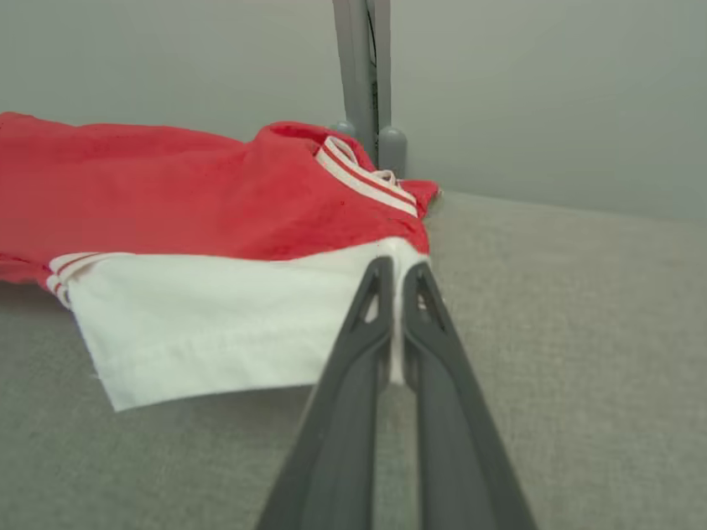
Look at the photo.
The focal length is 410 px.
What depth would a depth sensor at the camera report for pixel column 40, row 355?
Pixel column 40, row 355 sits about 206 millimeters away.
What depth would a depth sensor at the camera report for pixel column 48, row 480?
Pixel column 48, row 480 sits about 172 millimeters away.
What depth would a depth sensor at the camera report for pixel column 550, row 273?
Pixel column 550, row 273 sits about 216 millimeters away.
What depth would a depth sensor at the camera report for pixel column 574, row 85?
Pixel column 574, row 85 sits about 436 millimeters away.
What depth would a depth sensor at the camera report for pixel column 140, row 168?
Pixel column 140, row 168 sits about 266 millimeters away.
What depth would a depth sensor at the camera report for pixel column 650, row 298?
Pixel column 650, row 298 sits about 201 millimeters away.
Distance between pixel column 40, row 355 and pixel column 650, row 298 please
Somewhere around 303 millimeters.
